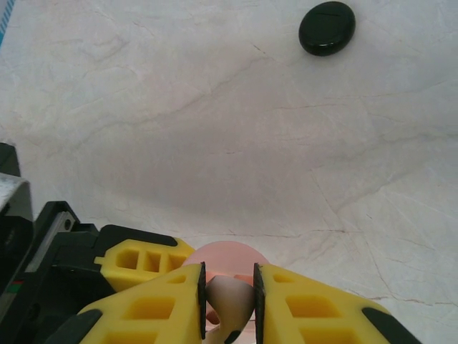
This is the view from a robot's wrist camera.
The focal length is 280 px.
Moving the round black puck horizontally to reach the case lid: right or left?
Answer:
left
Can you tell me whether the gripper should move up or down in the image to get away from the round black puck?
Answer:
down
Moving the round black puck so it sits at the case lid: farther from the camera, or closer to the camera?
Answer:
closer
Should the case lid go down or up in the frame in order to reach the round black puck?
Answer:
up
